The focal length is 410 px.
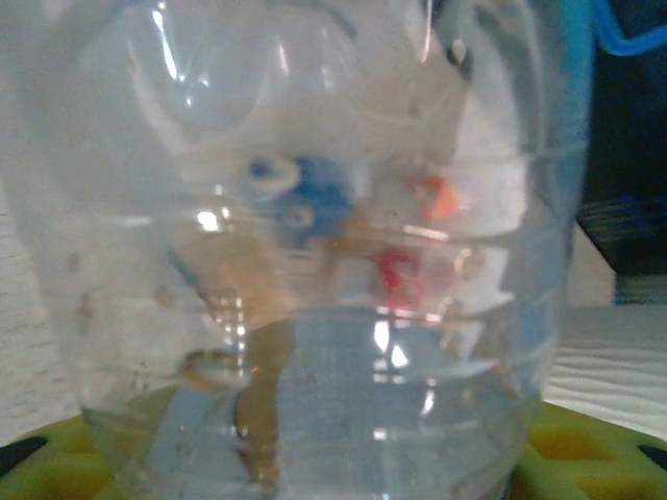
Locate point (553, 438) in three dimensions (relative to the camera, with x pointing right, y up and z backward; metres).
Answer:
(0.039, -0.033, -0.070)

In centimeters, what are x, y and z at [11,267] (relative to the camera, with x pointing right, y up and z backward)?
(-16.6, -0.9, -20.7)

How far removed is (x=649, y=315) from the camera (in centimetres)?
37.1

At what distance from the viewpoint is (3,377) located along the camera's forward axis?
20.1cm

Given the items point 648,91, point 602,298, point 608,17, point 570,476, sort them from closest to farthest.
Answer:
point 570,476 < point 608,17 < point 648,91 < point 602,298

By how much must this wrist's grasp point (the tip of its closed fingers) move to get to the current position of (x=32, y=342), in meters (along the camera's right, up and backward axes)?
(-0.158, -0.014, -0.117)

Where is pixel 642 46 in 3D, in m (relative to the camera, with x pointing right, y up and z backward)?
(0.324, 0.213, -0.422)

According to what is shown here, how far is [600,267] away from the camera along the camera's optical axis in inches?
29.91

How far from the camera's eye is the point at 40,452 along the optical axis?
0.06 metres

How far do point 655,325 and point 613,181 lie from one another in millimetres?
327

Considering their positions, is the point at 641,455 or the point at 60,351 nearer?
the point at 641,455

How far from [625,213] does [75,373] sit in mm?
766

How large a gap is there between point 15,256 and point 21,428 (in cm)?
8.7

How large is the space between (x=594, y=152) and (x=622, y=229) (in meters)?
0.21

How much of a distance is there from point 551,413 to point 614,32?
0.50 meters

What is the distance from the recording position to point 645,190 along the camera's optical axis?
598 mm

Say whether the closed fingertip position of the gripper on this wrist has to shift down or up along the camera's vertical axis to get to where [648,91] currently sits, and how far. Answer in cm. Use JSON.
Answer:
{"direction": "up", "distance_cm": 21.6}

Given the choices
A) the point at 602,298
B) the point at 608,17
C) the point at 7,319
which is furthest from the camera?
the point at 602,298

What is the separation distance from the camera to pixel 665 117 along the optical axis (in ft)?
1.59

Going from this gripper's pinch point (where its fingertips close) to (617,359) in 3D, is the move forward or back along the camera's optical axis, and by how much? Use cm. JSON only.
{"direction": "forward", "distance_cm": 25.9}

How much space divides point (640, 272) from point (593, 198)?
26.8 centimetres

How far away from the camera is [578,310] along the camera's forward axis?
1.424 feet

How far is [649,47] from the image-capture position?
1.380 feet

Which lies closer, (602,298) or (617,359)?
(617,359)

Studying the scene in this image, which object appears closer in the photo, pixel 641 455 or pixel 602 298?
pixel 641 455

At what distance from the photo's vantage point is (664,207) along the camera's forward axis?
618 millimetres

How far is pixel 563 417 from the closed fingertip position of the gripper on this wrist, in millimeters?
45
